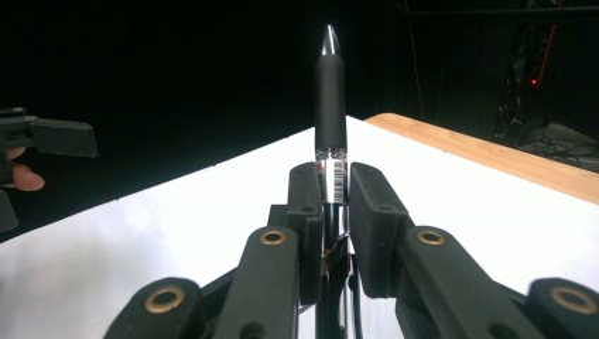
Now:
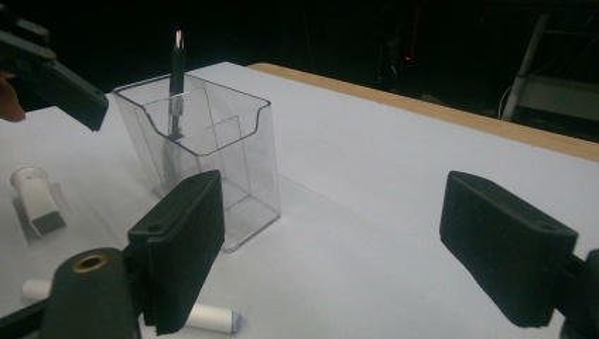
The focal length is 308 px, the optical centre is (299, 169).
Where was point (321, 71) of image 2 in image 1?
[428, 101]
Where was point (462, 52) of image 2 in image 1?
out of view
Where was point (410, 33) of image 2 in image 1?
[541, 51]
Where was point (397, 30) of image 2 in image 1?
[522, 48]
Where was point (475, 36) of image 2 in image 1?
out of view
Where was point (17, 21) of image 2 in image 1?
moved
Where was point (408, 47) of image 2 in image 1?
[537, 68]
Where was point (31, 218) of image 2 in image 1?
out of view
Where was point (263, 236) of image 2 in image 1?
out of view
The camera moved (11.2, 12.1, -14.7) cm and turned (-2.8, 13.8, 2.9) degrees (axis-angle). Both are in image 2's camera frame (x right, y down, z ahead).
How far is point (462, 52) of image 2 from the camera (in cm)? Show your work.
Same point in image 1: out of view, so can't triangulate
Depth by eye ≈ 174.5 cm
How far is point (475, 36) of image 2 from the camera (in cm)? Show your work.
Same point in image 1: out of view, so can't triangulate
Depth by eye ≈ 165.7 cm
